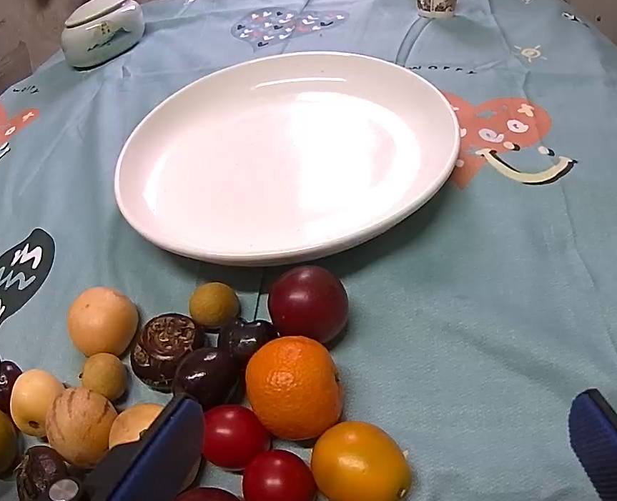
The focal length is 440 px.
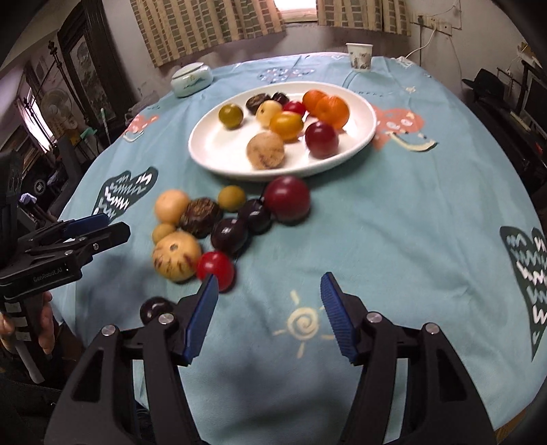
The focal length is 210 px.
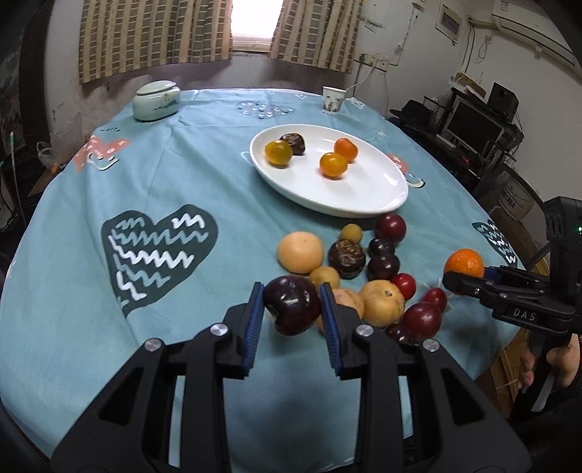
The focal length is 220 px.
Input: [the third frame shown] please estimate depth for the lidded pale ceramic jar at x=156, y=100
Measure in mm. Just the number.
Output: 394
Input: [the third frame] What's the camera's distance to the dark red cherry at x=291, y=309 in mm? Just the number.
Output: 104
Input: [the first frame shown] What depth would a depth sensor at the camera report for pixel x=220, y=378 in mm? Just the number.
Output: 193
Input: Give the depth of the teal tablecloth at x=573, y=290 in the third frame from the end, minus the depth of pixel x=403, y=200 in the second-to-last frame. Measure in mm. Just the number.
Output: 46
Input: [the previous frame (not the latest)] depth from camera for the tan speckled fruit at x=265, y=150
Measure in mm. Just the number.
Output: 209
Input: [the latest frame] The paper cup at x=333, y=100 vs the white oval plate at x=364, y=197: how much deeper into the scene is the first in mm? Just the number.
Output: 255
